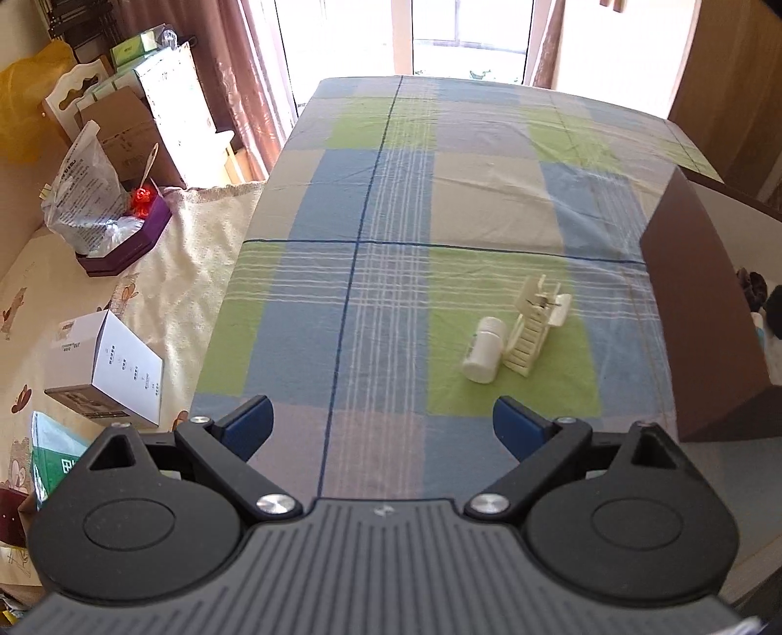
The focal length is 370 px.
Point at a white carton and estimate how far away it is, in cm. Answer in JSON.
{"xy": [105, 374], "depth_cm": 41.2}
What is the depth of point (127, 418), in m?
0.473
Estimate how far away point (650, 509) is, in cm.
4.7
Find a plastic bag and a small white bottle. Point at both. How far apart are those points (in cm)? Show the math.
Plastic bag: pixel (98, 215), depth ≈ 73.1 cm
Small white bottle: pixel (483, 354), depth ≈ 26.0 cm
Difference across the image ≈ 88.6 cm
Depth difference = 73.1 - 26.0 = 47.1 cm
Total distance = sqrt(difference across the image^2 + depth difference^2) = sqrt(88.6^2 + 47.1^2) = 100.3 cm
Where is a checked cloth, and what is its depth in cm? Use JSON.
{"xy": [416, 205], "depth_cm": 38.7}
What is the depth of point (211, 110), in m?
1.216
